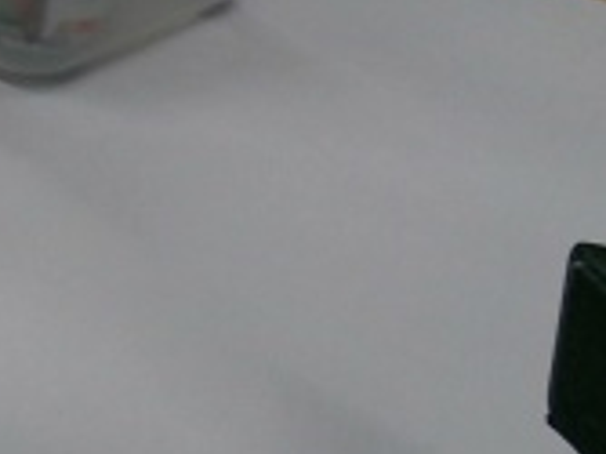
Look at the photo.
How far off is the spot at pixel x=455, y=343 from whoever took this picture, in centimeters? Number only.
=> 21.4
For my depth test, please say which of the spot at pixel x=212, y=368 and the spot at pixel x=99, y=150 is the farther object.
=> spot at pixel x=99, y=150
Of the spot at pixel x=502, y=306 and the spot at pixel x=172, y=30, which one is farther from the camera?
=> spot at pixel x=172, y=30
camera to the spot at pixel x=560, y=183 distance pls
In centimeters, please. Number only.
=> 28.3
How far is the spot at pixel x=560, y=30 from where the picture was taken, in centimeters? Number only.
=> 38.1
